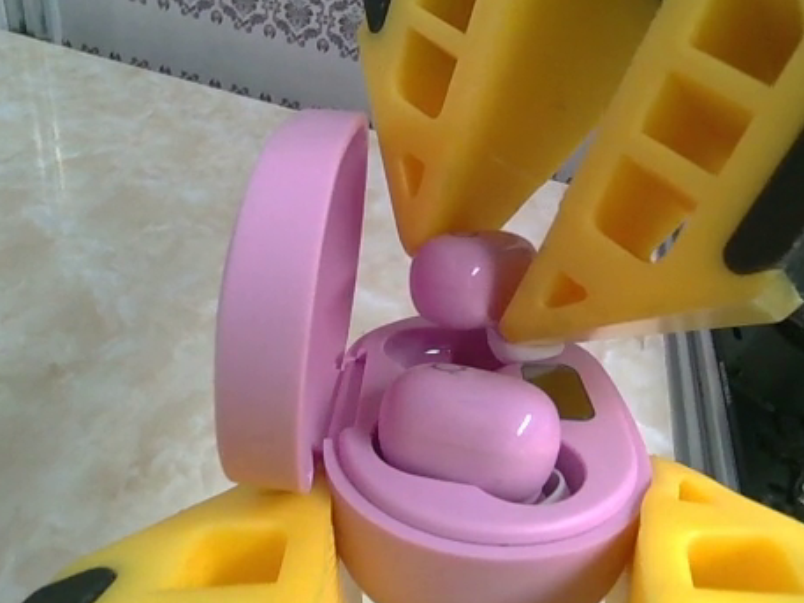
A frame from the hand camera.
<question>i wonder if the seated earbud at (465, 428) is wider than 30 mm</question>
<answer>no</answer>
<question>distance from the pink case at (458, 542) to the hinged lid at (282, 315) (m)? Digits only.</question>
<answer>0.03</answer>
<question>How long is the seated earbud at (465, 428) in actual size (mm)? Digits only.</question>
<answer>21</answer>
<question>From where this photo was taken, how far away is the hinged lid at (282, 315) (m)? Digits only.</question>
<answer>0.07</answer>
